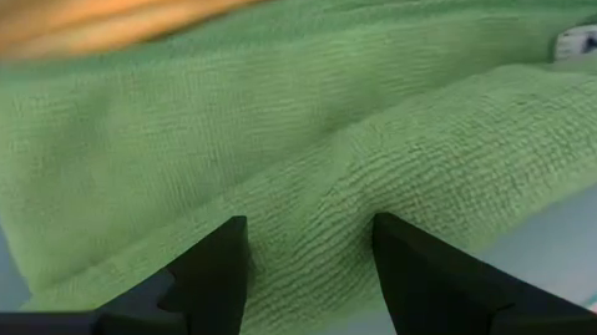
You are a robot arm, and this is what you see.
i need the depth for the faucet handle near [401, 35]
I can't answer that: there isn't a faucet handle in the photo.
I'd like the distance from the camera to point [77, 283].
Approx. 122 mm
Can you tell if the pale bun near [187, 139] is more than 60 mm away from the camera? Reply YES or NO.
This photo doesn't show any pale bun.
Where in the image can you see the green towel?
[243, 132]
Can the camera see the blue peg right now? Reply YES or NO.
NO
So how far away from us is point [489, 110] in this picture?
Approx. 121 mm
